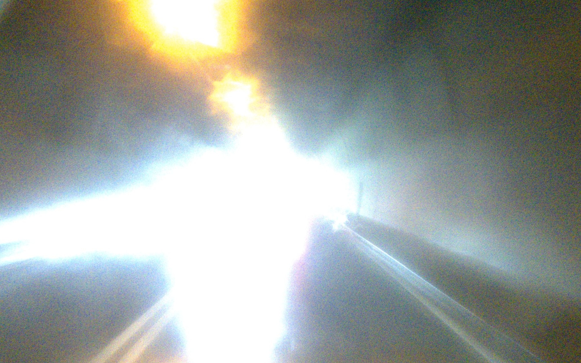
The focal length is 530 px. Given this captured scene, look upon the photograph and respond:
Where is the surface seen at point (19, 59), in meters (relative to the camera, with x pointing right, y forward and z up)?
(-6.32, 12.53, 2.71)

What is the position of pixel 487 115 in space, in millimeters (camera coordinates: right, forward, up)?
(3572, 9534, 1142)

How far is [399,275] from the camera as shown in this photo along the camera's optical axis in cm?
922

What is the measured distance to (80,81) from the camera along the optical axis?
16081 millimetres

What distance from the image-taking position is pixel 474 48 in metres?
9.62

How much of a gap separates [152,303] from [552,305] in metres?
4.93

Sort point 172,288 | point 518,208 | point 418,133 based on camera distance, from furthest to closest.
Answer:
1. point 418,133
2. point 518,208
3. point 172,288

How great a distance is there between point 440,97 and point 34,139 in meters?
10.4

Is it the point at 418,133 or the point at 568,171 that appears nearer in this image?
the point at 568,171

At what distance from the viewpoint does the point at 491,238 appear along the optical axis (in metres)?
9.16

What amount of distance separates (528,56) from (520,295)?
10.9 feet

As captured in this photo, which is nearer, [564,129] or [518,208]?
[564,129]

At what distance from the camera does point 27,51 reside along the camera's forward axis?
12.9m

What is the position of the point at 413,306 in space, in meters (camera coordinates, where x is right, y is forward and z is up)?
(1.65, 7.04, -1.59)

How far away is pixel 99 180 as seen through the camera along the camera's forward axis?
62.5 ft

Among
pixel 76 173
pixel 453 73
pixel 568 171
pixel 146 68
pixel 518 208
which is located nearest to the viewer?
pixel 568 171

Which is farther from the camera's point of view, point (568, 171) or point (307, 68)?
point (307, 68)

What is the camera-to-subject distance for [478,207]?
10213mm

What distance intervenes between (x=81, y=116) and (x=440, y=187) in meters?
11.2

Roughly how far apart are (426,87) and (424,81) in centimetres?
34

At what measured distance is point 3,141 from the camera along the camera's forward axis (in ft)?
42.4

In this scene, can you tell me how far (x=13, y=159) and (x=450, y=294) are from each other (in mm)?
10924

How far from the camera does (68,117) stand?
16.1 metres
